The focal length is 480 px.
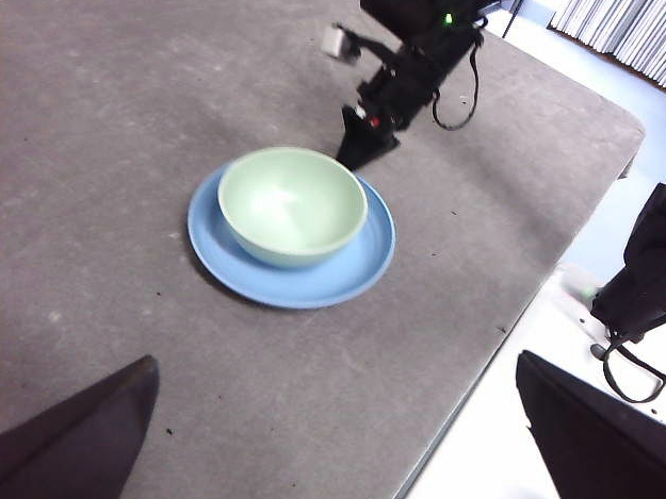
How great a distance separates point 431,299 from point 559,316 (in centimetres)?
14.2

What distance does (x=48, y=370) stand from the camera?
36.5cm

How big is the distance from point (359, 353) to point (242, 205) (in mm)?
182

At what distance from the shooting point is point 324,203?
0.50 metres

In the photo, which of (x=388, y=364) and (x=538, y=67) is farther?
(x=538, y=67)

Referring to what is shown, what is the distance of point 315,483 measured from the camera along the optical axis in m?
0.36

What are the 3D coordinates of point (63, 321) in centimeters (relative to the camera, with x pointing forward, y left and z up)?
(39.2, 21.5, -5.8)

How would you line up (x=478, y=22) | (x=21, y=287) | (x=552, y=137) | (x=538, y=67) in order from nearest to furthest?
(x=21, y=287), (x=478, y=22), (x=552, y=137), (x=538, y=67)

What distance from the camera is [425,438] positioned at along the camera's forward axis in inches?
15.57

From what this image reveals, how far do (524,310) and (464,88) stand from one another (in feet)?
1.40

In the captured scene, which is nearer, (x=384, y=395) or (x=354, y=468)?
(x=354, y=468)

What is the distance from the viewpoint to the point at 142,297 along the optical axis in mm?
420

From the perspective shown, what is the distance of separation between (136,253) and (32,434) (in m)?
0.39

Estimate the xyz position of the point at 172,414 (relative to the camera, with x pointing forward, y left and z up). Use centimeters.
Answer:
(36.4, 12.0, -12.3)

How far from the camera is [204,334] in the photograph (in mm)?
410

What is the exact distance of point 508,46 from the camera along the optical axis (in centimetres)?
92.8

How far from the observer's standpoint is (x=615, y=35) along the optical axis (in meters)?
2.87

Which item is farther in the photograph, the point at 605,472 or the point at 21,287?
the point at 21,287

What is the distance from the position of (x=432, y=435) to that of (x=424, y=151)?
0.39 meters

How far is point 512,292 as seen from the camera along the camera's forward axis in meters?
0.52

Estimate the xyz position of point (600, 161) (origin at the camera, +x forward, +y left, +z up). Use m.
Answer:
(0.737, -0.408, 0.135)

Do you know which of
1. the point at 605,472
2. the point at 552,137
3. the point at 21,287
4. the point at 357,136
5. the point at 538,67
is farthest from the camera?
the point at 538,67
